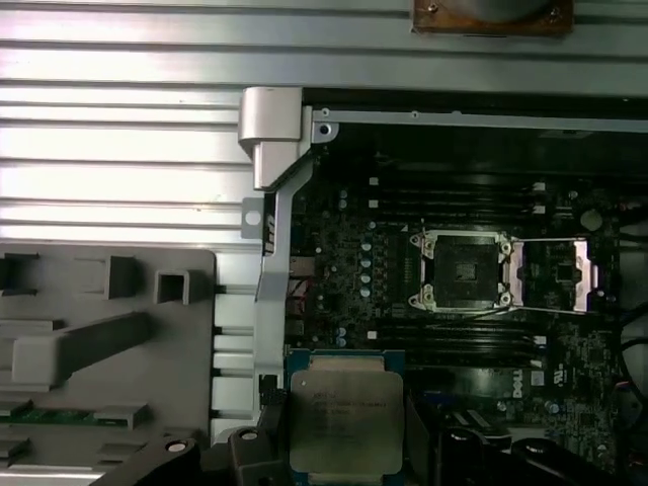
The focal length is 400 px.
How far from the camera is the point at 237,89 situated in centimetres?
39.8

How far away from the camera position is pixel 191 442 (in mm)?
103

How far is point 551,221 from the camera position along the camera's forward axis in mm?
368

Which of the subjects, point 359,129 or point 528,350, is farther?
point 528,350

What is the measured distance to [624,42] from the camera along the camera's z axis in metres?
0.400

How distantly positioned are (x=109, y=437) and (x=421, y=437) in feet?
1.189

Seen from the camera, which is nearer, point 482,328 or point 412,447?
point 412,447

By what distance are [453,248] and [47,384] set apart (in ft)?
1.058

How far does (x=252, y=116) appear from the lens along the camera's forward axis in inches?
8.76

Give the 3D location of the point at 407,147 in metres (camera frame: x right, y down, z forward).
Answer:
(0.062, -0.073, 0.293)

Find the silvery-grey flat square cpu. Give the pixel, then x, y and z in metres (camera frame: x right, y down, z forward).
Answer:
(343, 414), at (0.008, 0.063, 0.150)

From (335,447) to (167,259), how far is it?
288 mm

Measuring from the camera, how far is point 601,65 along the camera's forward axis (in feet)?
1.309

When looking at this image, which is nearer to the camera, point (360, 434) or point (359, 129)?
point (360, 434)

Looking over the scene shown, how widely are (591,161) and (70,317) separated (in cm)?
47.6

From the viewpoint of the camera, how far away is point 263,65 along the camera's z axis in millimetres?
399

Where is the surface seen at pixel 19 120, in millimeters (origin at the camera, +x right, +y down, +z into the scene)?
(-303, -127, 398)

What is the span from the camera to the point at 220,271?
39.0 centimetres
